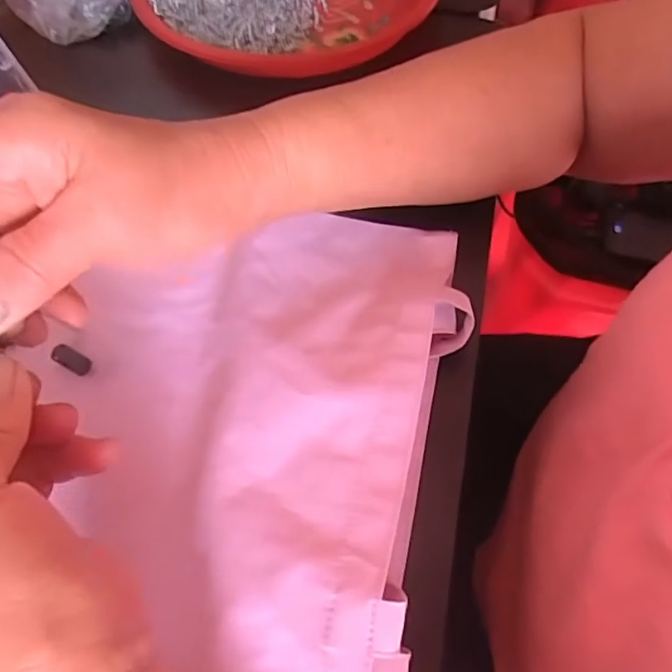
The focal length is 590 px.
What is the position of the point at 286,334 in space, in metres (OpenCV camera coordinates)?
(-0.023, -0.002, 0.284)

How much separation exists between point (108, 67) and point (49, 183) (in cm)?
32.7

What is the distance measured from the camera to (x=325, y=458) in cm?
25.0

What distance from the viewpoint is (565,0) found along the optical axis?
114.6cm

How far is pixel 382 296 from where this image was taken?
0.298 meters

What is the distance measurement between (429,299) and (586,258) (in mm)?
441

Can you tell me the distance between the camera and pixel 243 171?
0.719 feet

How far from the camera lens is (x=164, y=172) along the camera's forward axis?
20.0 centimetres

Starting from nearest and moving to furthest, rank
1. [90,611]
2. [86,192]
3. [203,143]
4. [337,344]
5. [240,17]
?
[90,611] < [86,192] < [203,143] < [337,344] < [240,17]

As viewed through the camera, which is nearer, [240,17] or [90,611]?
[90,611]

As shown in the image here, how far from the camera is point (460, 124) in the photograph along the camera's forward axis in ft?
0.887

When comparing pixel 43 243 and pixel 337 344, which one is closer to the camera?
pixel 43 243

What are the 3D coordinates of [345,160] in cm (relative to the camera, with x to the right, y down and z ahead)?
(0.4, -7.7, 25.1)

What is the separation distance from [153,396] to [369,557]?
0.433ft

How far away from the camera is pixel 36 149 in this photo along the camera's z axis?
0.184 metres

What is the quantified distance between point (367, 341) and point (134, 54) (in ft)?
1.060

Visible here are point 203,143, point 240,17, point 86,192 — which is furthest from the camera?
point 240,17

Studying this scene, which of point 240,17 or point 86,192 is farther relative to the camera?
point 240,17

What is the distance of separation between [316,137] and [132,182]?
8.3cm

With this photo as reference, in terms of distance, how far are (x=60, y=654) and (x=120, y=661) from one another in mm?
18

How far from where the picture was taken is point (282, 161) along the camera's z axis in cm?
23.3

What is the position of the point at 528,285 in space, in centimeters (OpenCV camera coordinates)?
(22.4, -5.9, 66.8)

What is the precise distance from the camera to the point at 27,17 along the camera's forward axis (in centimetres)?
41.5
